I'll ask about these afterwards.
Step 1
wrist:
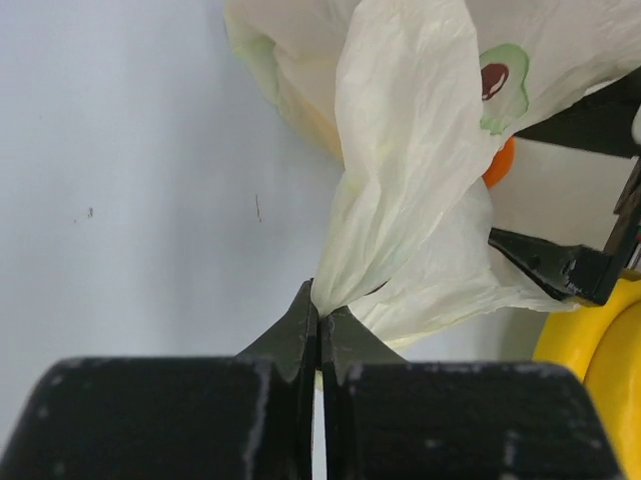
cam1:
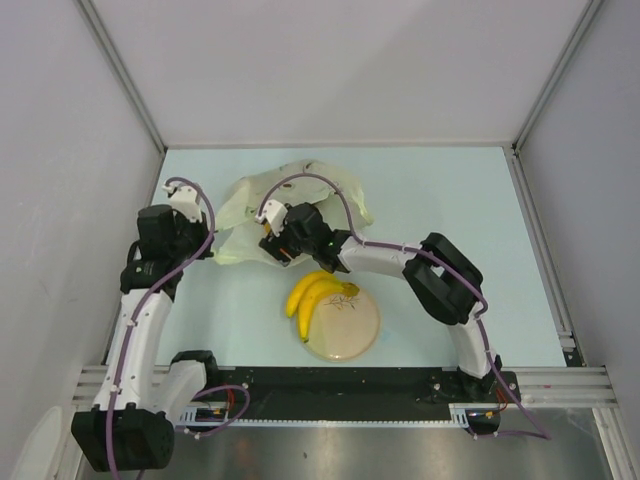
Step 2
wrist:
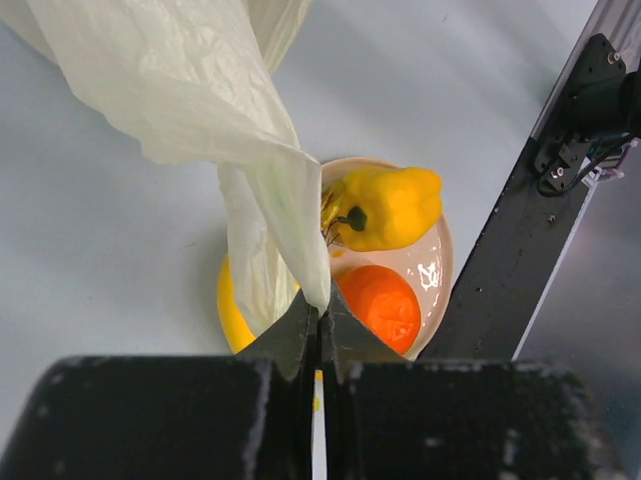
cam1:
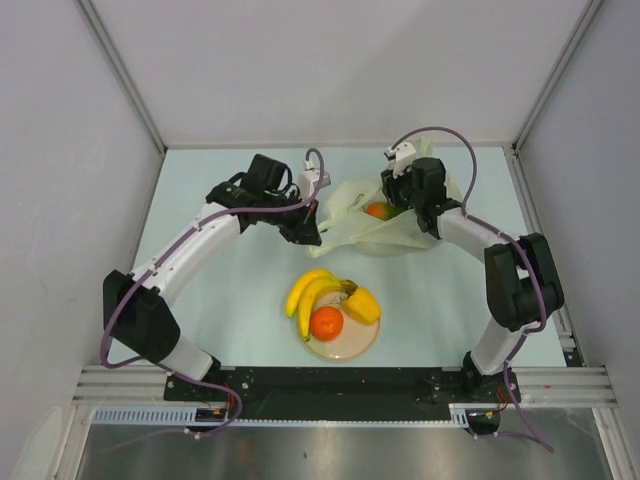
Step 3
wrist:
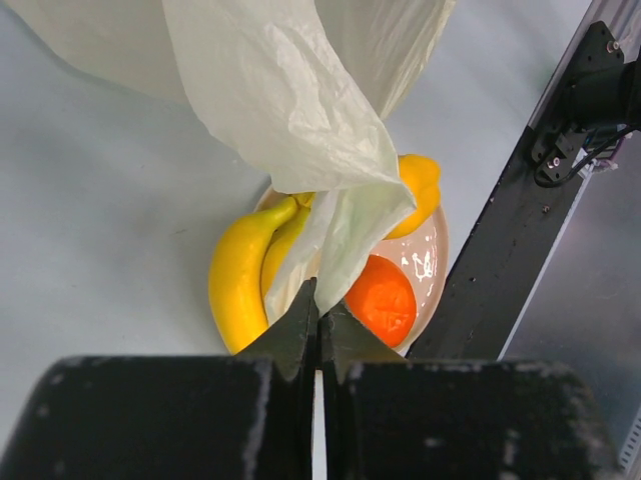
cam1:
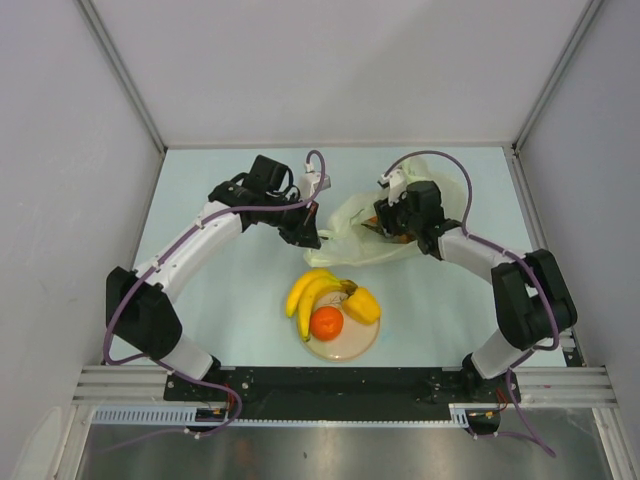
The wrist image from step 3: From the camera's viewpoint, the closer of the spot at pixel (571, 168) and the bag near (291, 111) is the bag near (291, 111).
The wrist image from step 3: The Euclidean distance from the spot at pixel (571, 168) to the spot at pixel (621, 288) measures 21.8 cm.
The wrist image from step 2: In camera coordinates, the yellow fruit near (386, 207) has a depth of 29.5 cm.
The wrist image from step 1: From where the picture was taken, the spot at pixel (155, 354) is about 31.7 cm away.
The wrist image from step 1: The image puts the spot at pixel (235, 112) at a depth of 34.5 cm.
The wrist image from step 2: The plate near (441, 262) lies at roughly 40.2 cm from the camera.
